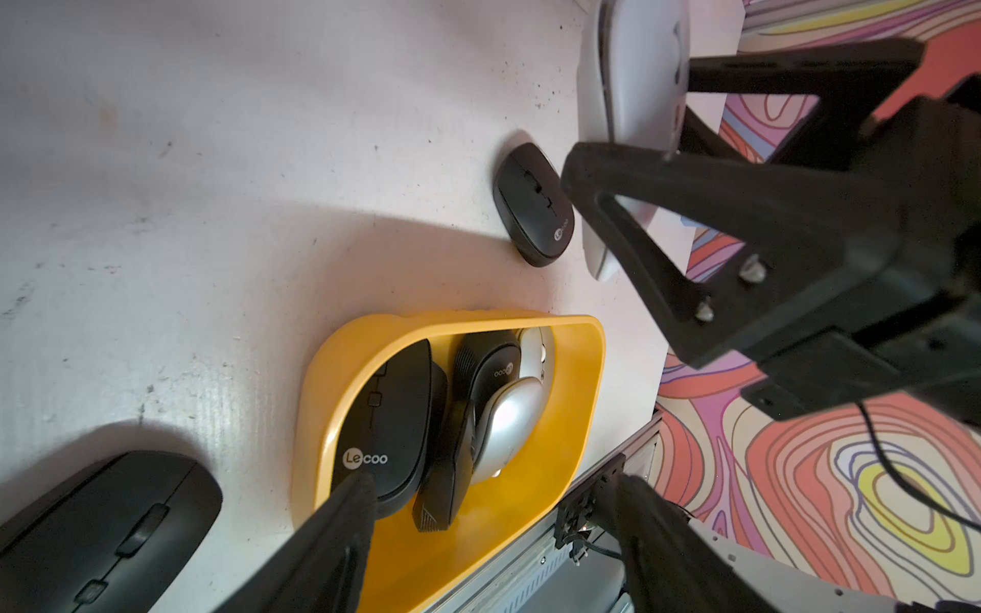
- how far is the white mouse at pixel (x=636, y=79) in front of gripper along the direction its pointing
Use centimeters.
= 6.9
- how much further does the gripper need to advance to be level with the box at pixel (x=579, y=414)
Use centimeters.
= 18.3
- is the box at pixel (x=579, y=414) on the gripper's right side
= yes
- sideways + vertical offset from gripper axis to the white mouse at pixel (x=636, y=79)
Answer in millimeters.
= right: 48, then up: 98
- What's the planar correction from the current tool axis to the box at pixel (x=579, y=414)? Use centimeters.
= right: 8.4, then down: 14.9
